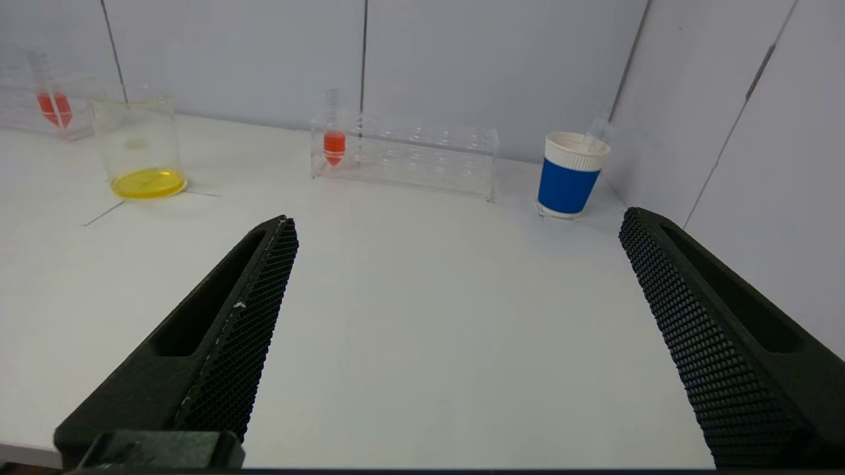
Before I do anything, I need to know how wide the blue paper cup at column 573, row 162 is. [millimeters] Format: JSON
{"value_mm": 63}

